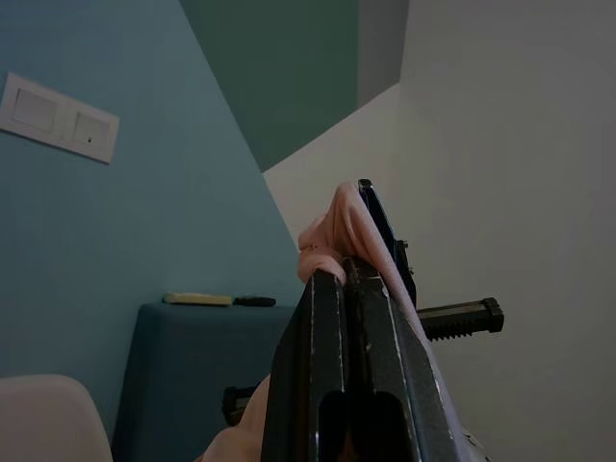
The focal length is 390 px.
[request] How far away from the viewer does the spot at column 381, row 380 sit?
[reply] 6.5 centimetres
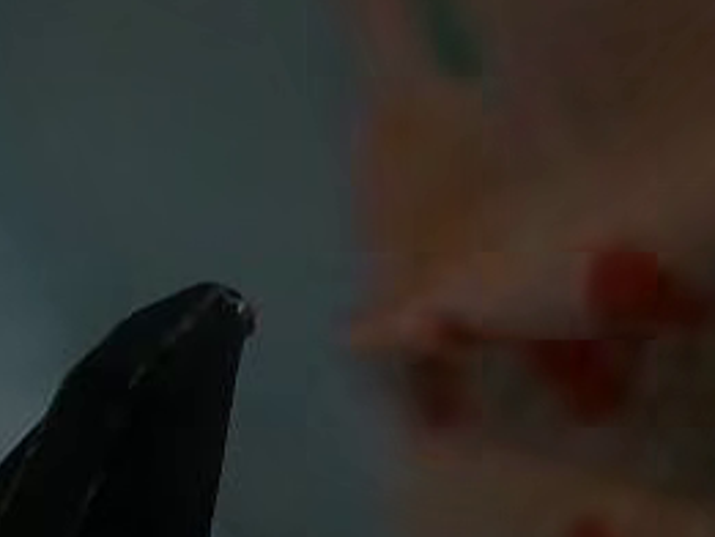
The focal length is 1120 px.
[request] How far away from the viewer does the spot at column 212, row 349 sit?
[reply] 10.6 centimetres
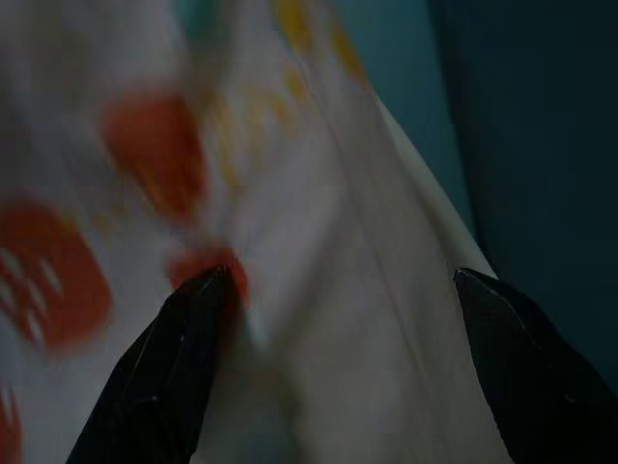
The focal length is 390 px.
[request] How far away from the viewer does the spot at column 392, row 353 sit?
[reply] 10.8 centimetres
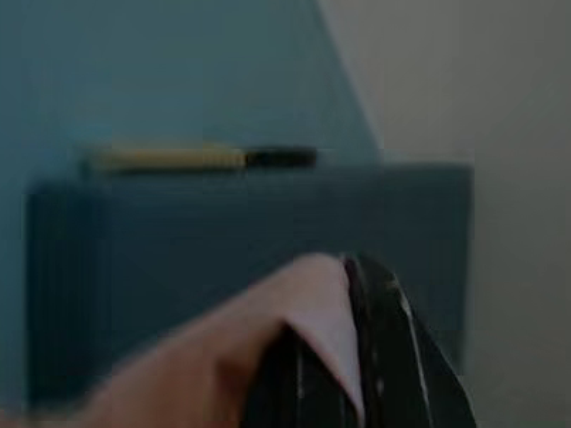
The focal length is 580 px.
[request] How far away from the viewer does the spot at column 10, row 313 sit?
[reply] 74.9 centimetres
